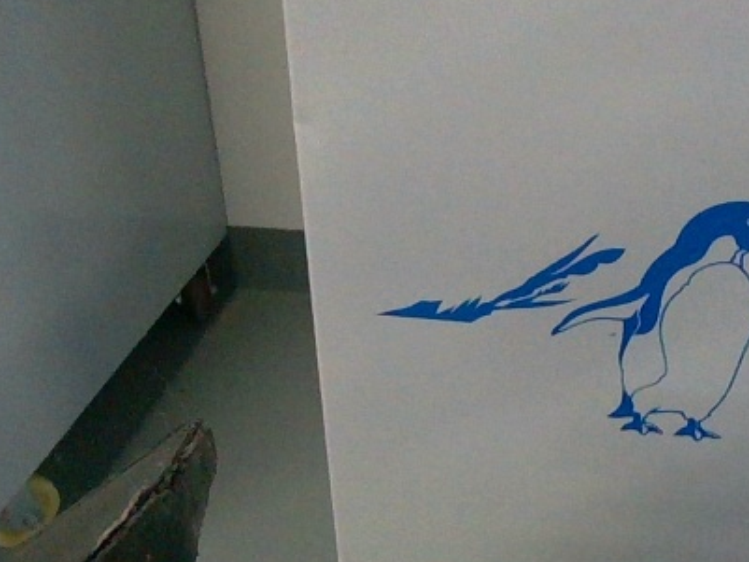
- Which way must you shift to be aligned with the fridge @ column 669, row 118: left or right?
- Hmm, right.
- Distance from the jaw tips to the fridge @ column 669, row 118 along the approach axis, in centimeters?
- 21.7 centimeters from the fingertips.
